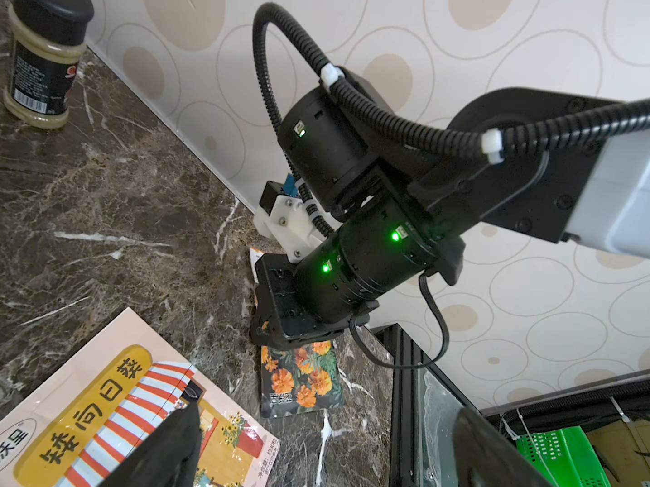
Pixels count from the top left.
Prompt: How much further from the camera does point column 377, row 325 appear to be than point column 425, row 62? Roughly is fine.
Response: 0.22 metres

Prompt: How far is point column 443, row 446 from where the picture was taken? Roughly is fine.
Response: 0.45 metres

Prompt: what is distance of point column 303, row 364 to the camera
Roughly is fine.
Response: 0.34 metres

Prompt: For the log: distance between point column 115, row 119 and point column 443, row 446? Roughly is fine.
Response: 0.58 metres

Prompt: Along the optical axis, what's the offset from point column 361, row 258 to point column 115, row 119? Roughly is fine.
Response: 0.12 metres

